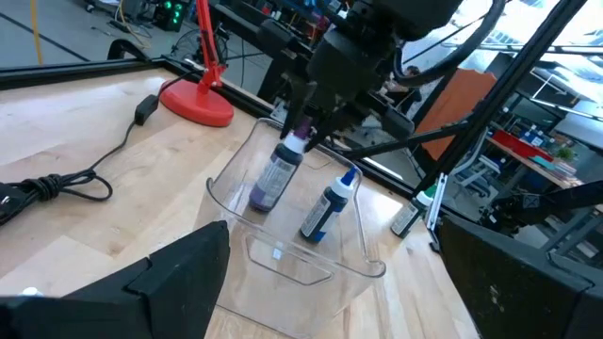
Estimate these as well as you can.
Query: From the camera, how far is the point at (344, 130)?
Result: 31 cm
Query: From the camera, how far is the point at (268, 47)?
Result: 29 cm
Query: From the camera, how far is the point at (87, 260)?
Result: 25 cm
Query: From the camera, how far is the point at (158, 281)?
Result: 6 cm
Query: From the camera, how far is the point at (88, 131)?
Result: 39 cm
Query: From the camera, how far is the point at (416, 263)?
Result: 53 cm
